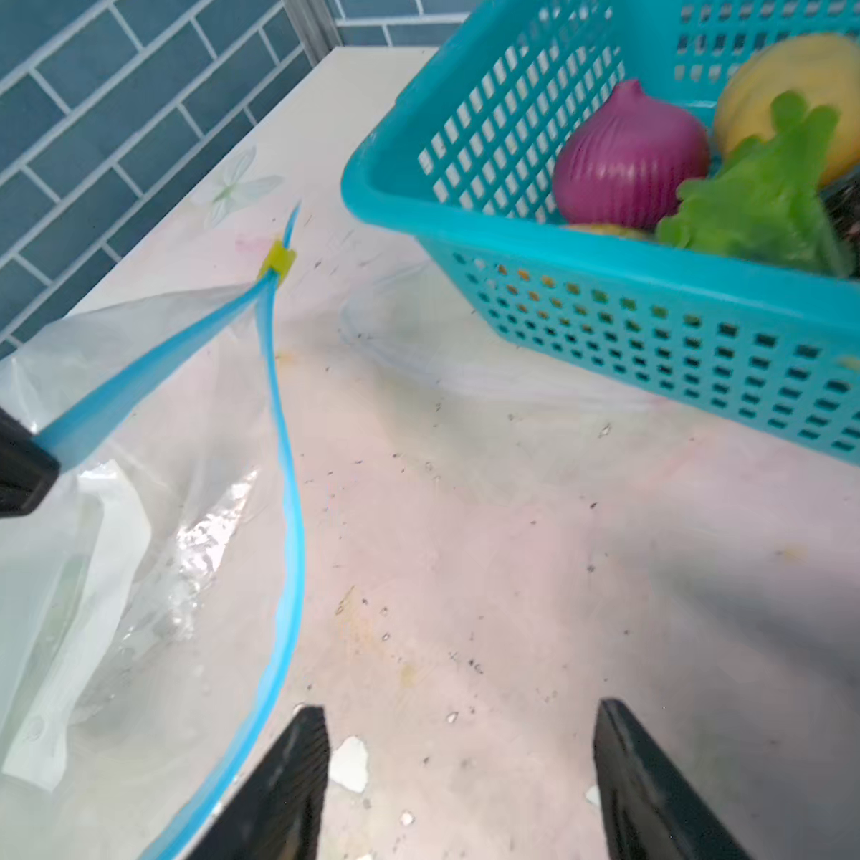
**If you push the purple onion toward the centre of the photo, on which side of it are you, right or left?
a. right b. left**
a

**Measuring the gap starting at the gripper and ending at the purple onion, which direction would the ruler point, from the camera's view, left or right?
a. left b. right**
b

